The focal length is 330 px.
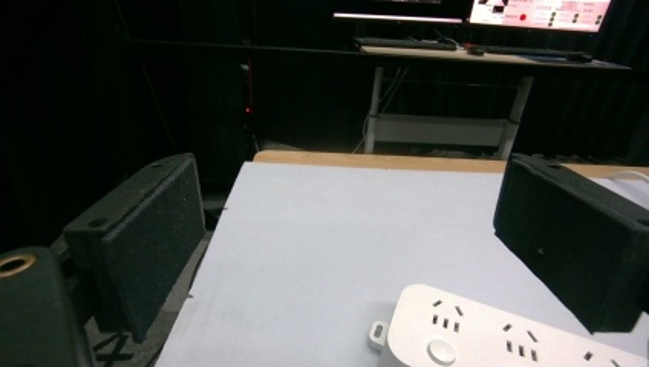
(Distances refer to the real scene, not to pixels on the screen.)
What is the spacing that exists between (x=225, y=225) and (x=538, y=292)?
288mm

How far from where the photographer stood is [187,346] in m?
0.21

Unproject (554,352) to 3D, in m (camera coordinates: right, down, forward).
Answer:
(0.132, 0.097, 0.190)

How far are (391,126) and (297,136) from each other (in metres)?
0.59

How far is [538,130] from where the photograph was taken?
6.745 ft

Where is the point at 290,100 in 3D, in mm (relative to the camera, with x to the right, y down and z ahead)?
(-204, -494, 1958)

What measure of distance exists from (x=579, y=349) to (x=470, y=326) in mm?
61

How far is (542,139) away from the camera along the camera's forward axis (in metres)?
2.07

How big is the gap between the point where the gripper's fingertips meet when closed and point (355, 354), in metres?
0.15

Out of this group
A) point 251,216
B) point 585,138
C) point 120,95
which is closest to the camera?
point 251,216

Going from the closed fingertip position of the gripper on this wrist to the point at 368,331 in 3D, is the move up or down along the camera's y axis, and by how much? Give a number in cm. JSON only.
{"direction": "down", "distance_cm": 10.1}

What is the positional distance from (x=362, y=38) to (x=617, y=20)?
4.359 ft

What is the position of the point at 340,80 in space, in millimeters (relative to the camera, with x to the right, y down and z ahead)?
(88, -579, 1855)

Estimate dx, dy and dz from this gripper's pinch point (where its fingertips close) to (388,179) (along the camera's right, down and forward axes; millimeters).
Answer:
(76, -8, 341)

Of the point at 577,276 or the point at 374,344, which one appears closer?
the point at 577,276

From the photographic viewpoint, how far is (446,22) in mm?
1559

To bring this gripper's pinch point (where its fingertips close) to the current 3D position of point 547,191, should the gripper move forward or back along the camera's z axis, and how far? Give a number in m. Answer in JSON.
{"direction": "back", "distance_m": 0.032}

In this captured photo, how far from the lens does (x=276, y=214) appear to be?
35.8cm

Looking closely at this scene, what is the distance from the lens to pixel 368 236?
1.098 feet

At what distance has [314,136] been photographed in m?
2.03

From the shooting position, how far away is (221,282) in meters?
0.27

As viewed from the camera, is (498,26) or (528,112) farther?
(528,112)

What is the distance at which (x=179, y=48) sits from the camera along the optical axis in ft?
3.45

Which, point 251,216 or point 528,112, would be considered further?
point 528,112

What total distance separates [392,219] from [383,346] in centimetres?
18.2

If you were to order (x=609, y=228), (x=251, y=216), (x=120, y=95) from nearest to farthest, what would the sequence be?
(x=609, y=228) → (x=251, y=216) → (x=120, y=95)

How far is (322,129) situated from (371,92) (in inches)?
14.26
